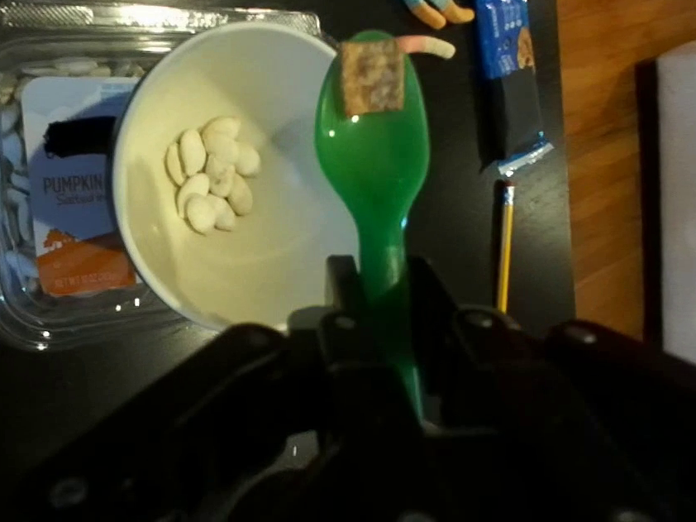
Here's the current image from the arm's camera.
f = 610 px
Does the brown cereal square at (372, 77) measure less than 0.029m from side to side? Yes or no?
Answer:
yes
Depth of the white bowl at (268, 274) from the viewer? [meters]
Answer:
0.268m
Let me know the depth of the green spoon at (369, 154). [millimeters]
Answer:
160mm
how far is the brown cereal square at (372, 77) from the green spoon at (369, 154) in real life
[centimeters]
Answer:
2.1cm
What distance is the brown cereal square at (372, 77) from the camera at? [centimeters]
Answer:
16.1cm
